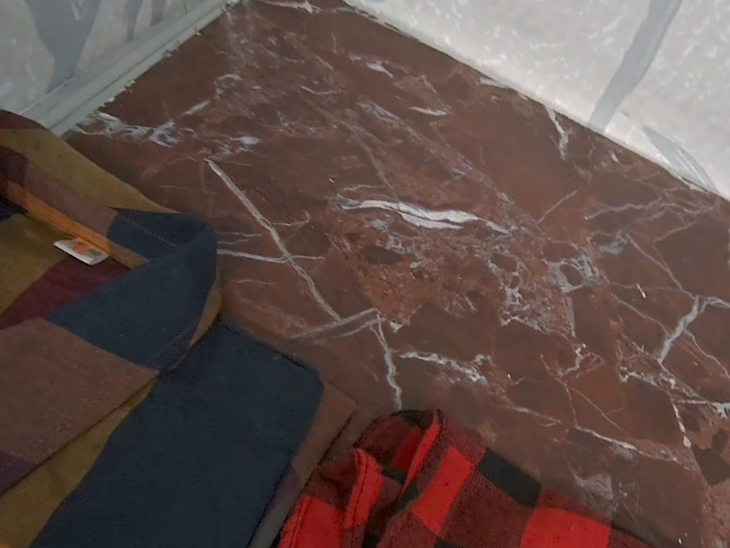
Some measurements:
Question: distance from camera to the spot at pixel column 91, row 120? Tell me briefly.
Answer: That's 0.367 metres.

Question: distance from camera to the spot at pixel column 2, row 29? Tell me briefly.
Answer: That's 0.397 metres.

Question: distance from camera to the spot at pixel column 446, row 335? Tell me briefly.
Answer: That's 0.311 metres.

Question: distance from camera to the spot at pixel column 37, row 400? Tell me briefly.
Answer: That's 0.229 metres.

